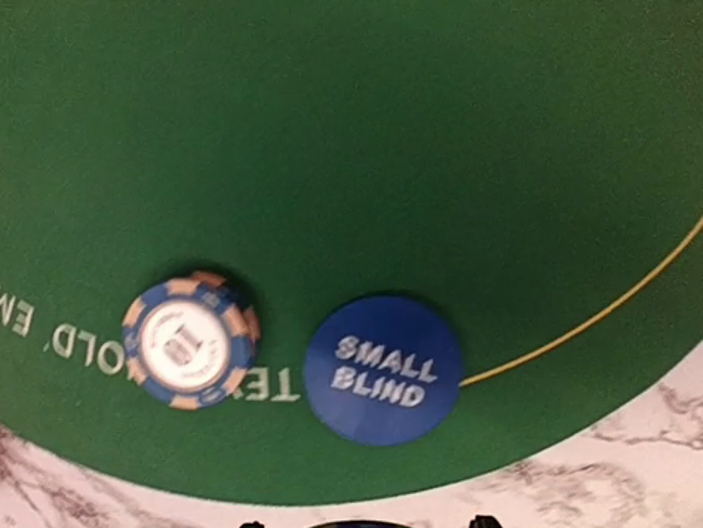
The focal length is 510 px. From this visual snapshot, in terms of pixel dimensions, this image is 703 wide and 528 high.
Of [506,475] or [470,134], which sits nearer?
[470,134]

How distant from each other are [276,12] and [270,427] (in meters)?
0.129

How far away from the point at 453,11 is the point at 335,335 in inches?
4.10

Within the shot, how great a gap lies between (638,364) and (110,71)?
0.658ft

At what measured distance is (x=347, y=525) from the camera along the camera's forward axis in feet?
0.264

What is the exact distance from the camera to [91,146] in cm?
14.4

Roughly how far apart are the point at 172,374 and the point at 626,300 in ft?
0.485

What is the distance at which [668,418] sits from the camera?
0.164m

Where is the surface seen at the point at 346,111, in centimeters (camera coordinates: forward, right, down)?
(14.4, -0.2, -4.4)

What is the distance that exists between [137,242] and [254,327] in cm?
4.5

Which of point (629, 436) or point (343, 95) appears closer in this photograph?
point (343, 95)

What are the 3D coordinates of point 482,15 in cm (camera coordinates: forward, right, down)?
(14.0, 3.9, -7.6)

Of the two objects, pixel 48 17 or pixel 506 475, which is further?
pixel 506 475

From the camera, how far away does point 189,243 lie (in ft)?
0.490

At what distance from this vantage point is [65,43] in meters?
0.138

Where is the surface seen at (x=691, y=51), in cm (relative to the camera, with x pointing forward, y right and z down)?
(14.1, 11.8, -7.6)

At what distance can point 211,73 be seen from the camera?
14.1 cm

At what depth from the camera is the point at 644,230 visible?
0.151 m

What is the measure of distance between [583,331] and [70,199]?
172 mm

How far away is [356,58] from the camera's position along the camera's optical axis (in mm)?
141

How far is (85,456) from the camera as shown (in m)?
0.161
